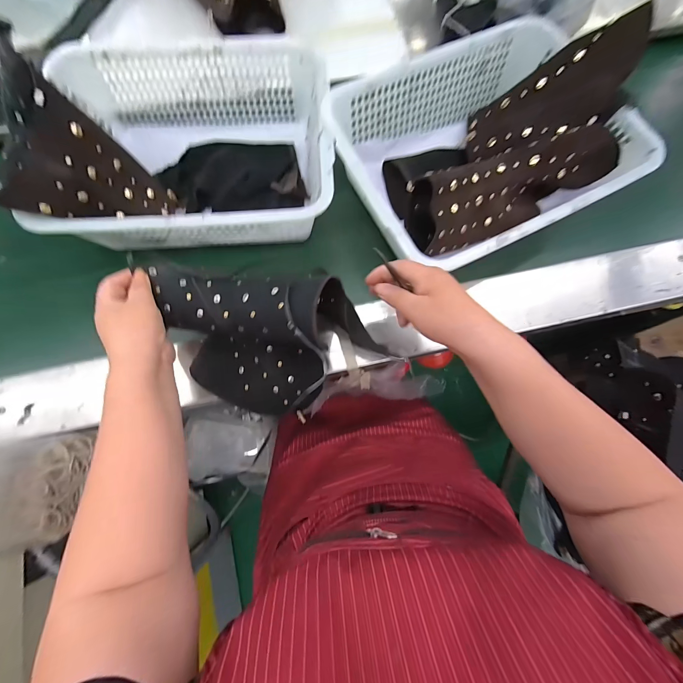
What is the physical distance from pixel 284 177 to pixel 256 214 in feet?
0.481

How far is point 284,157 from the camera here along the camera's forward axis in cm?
48.0

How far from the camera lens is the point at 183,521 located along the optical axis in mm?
276

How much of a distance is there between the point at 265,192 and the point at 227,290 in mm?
226

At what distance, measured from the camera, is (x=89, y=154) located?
34.7 centimetres

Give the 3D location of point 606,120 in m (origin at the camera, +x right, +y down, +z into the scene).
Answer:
(0.370, -0.308, 0.412)

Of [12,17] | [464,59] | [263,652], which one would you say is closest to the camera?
[263,652]

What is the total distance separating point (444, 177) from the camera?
0.378 metres

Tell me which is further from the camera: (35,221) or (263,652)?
(35,221)

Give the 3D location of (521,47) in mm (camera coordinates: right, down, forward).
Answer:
(276, -450, 452)

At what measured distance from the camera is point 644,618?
0.174 meters

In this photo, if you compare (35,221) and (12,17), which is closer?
(35,221)

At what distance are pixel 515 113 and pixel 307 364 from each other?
490 mm

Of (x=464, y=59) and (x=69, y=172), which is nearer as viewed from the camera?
(x=69, y=172)

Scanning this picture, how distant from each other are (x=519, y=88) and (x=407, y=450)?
1.875 feet

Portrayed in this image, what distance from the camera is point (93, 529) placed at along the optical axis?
0.230 m

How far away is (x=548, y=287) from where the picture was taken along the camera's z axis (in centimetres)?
44.2

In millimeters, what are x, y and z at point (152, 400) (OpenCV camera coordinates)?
(-179, 56, 280)

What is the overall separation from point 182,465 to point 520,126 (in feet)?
2.089

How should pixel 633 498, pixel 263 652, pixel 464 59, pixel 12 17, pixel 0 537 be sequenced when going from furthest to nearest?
1. pixel 12 17
2. pixel 464 59
3. pixel 0 537
4. pixel 633 498
5. pixel 263 652

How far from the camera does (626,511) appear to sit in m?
0.241

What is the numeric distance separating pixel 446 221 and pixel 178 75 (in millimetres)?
466

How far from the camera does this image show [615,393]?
49.5 centimetres
